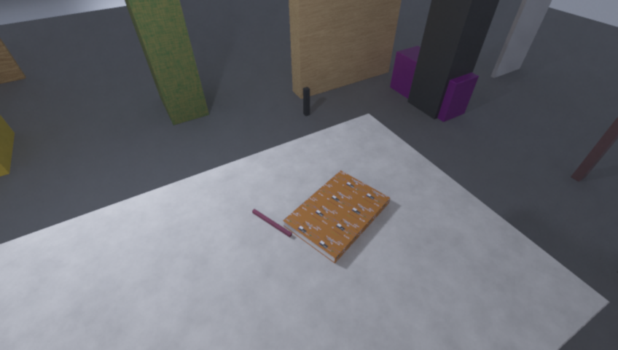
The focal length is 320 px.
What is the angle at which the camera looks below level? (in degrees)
44°

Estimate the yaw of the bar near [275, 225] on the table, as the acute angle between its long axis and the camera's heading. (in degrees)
52°

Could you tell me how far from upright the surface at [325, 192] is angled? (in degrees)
90°

